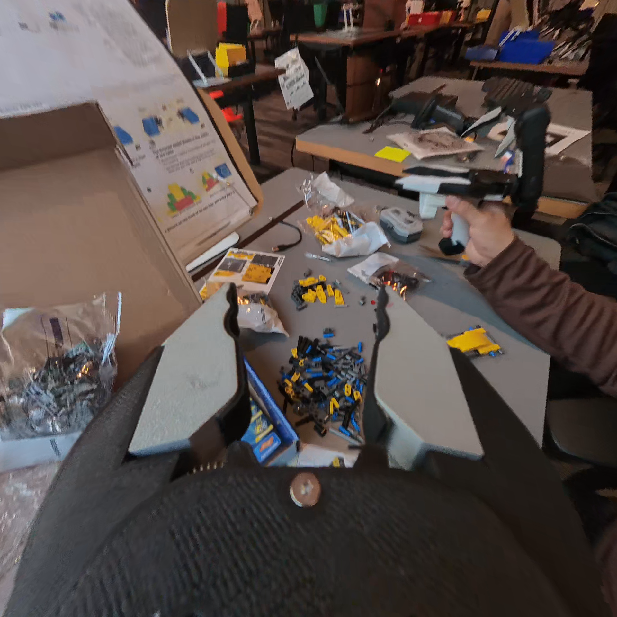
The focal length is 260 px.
Which is closer: the spot at (348, 197), the spot at (532, 170)? Answer in a sentence.
Answer: The spot at (532, 170) is the nearer one.
Check the photo: how much farther is the spot at (484, 89) than the spot at (116, 199) (cm)? Tell me briefly.
Answer: Roughly 85.8 cm farther from the camera.
What's the spatial distance between the spot at (116, 199) and the spot at (245, 20) (cm)? Tell me briefly.
Answer: About 471.3 cm, straight-line.
distance camera the spot at (158, 439)
Report lengths in cm. Answer in a sentence.
Answer: That's 6.2 cm.
what depth is the spot at (245, 20) at
Report lengths in cm. Tell me briefly.
Answer: Estimated at 333.9 cm.
How far does the camera sit from the spot at (297, 363) (cm)? Tell me briefly.
Answer: Close to 38.2 cm.
